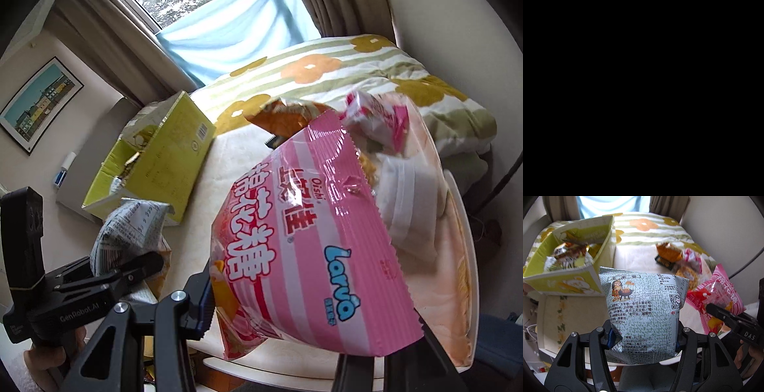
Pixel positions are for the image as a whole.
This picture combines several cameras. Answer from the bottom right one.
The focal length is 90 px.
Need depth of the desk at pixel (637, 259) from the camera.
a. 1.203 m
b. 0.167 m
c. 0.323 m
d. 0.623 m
c
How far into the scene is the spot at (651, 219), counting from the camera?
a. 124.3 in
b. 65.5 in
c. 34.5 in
c
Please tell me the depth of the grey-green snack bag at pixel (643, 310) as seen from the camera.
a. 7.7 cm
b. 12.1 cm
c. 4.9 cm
a
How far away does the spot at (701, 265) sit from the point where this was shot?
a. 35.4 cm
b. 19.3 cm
a
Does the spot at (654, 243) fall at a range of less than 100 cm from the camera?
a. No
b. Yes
b
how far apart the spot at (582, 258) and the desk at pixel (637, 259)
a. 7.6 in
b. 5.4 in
a
